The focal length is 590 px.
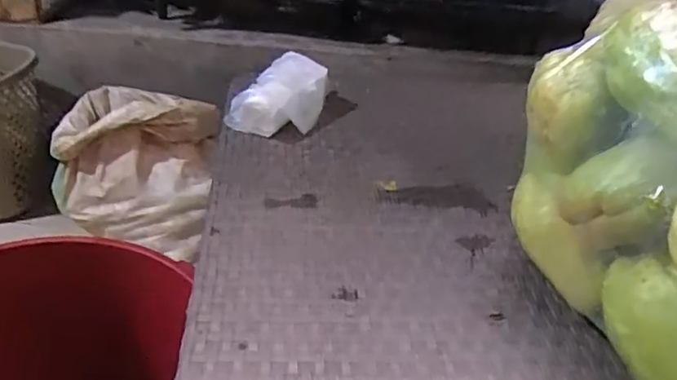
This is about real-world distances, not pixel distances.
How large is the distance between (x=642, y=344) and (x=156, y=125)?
1120mm

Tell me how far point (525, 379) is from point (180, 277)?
470 millimetres

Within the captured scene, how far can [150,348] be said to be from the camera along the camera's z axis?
2.548ft

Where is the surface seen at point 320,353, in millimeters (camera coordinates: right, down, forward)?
(-14, 124, 452)

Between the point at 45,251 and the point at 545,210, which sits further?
the point at 45,251

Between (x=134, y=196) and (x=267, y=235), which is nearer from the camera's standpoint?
(x=267, y=235)

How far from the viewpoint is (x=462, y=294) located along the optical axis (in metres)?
0.514

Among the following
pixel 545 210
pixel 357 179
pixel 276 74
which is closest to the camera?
pixel 545 210

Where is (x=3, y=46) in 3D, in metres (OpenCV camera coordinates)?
(-0.825, -0.353, 1.462)

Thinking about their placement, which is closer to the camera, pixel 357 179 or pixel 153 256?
pixel 357 179

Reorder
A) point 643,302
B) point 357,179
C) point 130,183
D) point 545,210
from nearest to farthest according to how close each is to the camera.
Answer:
point 643,302
point 545,210
point 357,179
point 130,183

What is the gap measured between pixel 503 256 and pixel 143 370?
497mm

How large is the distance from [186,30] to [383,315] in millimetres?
1258

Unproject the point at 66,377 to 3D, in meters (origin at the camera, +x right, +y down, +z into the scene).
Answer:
(-0.348, 0.241, 0.760)

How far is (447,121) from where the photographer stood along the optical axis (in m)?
0.777

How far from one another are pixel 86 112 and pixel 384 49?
78.6 cm

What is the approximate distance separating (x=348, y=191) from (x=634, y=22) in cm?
31.4

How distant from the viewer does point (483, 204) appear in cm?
62.5

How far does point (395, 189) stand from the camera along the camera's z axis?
25.15 inches

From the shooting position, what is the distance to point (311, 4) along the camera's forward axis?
1.621 meters

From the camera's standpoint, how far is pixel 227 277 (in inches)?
20.11

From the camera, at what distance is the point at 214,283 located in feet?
1.654

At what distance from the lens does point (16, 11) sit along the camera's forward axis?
148.3cm
